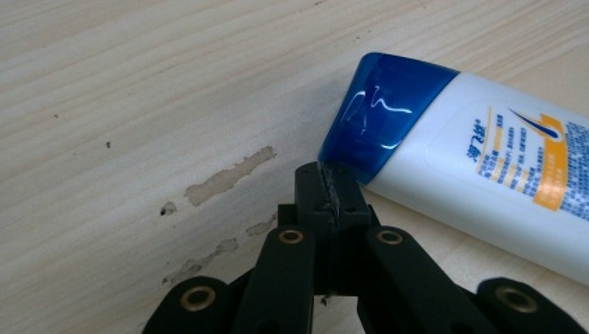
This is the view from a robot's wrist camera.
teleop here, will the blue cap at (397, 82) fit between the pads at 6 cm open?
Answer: yep
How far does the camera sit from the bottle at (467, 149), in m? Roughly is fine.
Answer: 0.10 m
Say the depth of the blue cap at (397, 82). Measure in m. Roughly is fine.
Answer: 0.10 m
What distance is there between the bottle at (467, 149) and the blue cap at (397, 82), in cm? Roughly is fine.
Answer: 3 cm
